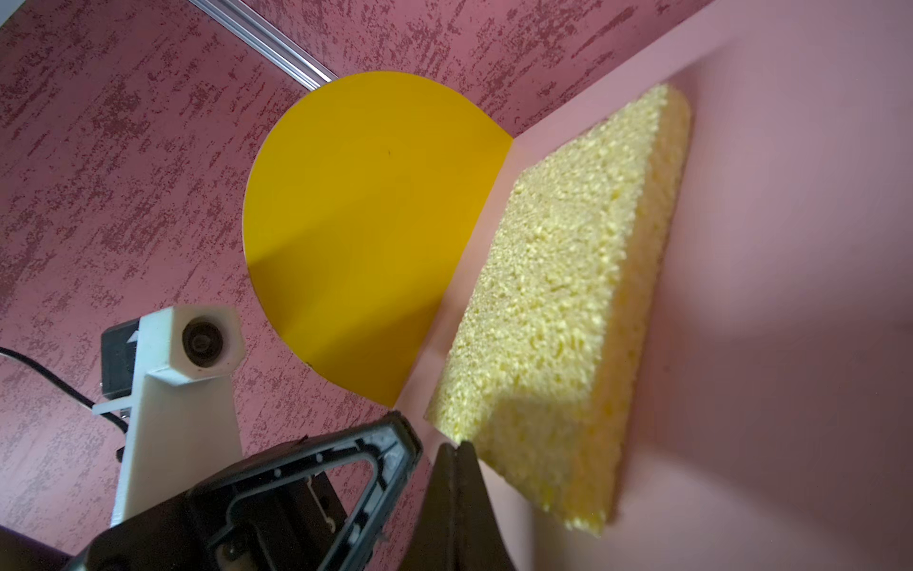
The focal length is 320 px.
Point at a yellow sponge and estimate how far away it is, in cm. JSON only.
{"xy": [534, 391], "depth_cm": 8.7}
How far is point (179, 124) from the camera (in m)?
0.46
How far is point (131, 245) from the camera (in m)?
0.44
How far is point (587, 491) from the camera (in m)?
0.07
